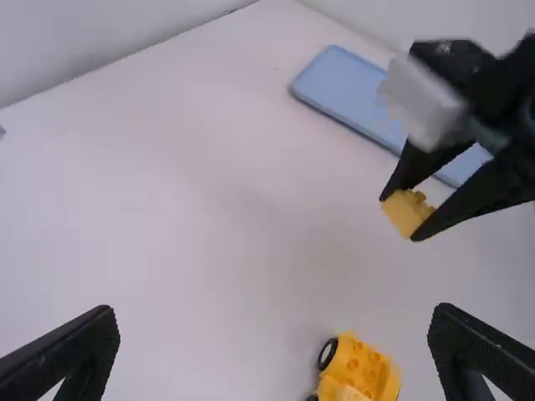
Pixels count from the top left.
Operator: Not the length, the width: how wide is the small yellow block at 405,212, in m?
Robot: approx. 0.031 m
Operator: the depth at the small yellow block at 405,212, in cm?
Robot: approx. 23.3 cm
